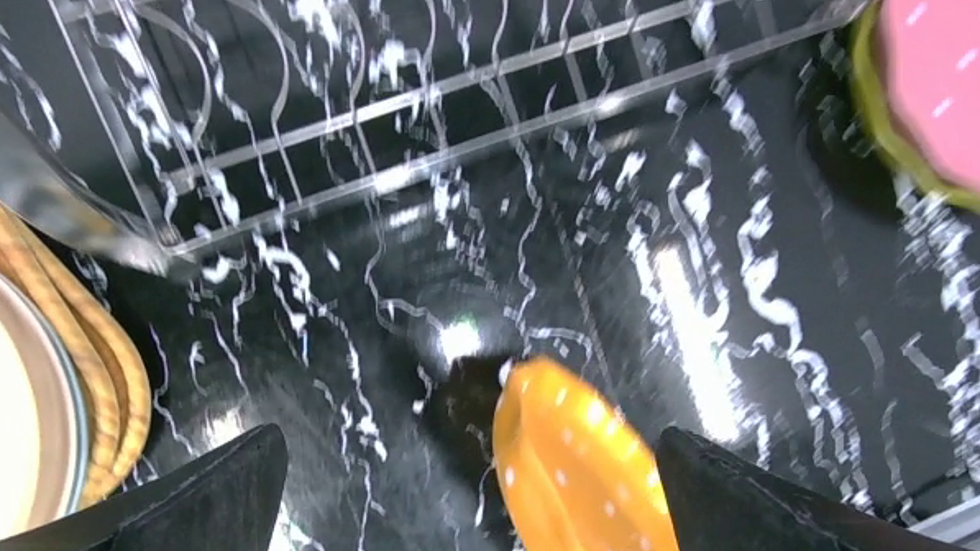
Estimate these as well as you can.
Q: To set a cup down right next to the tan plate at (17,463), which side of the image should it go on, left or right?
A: left
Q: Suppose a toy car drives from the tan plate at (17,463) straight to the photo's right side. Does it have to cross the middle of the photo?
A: yes
